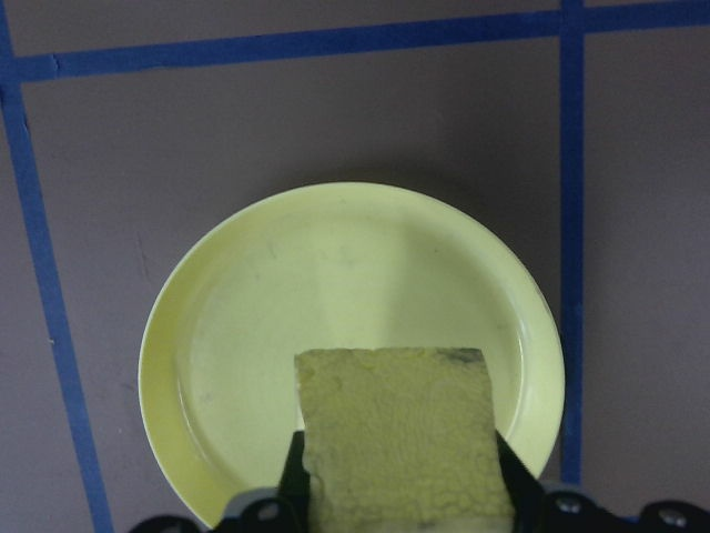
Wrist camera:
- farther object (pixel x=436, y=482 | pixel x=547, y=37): pixel x=547, y=37
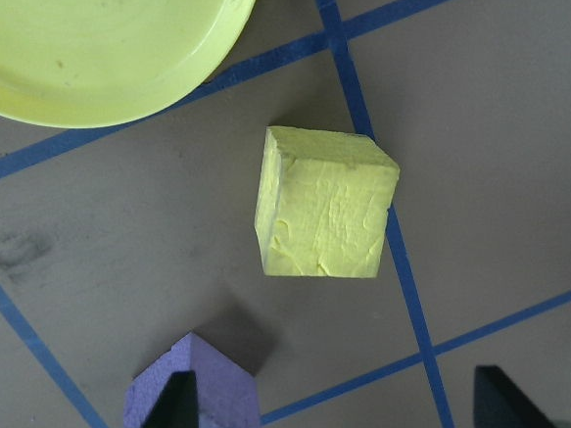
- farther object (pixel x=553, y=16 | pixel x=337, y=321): pixel x=337, y=321
